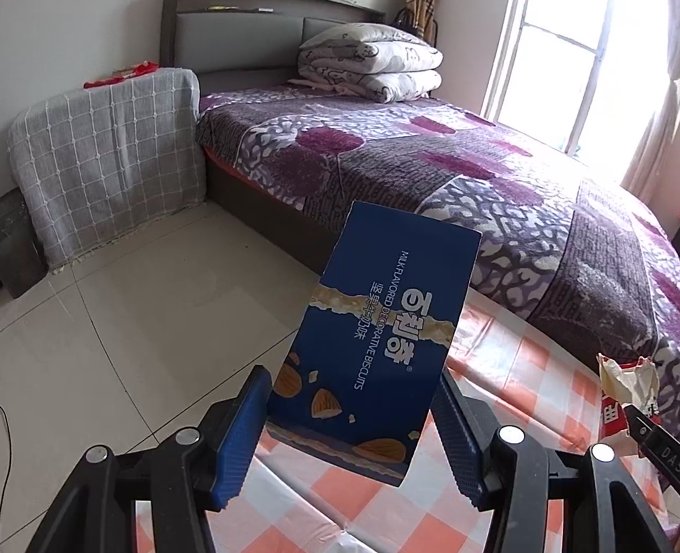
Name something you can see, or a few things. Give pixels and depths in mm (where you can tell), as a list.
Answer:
- grey checked cover (111, 161): 802 mm
- tiled floor (115, 321): 702 mm
- blue biscuit box (383, 332): 108 mm
- red bag (622, 390): 167 mm
- dark bin (9, 241)
- checked tablecloth (368, 542): 241 mm

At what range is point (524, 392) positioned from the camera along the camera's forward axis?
0.381 m

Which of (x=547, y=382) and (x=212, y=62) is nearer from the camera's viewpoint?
(x=547, y=382)

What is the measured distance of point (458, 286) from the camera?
0.110m

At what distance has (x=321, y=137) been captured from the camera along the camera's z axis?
0.825m

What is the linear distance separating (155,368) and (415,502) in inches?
23.91

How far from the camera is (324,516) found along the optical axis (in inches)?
10.16

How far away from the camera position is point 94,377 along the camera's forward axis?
1.881 ft

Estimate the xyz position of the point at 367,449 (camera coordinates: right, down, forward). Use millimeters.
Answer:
(8, 55, 94)

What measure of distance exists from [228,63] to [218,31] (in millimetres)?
177

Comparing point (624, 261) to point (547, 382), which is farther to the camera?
point (624, 261)

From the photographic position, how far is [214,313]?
0.779m

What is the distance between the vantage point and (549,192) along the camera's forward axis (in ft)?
2.626

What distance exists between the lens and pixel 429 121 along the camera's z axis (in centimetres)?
124.5

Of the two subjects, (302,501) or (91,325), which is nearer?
(302,501)

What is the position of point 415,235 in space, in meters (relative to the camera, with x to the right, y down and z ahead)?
(0.028, -0.016, 0.121)

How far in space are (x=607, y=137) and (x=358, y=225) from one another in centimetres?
265.3

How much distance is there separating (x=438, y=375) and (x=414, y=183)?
2.030ft
